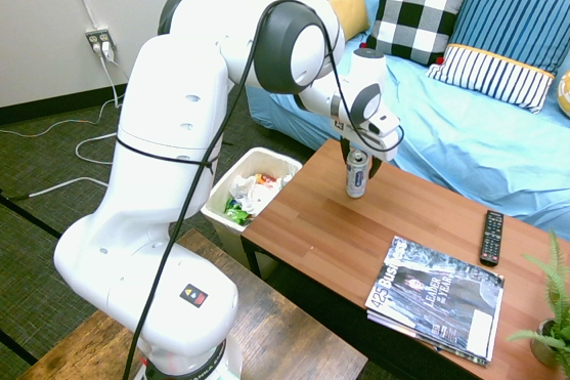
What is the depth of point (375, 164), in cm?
102.6
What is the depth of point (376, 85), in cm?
85.0
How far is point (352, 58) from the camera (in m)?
0.864
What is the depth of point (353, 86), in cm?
82.3
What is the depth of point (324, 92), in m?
0.839
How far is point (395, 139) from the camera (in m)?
0.953
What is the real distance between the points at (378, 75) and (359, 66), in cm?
4.9
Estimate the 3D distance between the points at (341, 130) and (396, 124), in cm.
16.7
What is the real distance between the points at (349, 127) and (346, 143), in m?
0.068
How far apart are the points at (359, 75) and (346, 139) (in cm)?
26.2
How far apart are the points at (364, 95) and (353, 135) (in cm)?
21.7
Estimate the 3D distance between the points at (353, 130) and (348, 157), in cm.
11.3
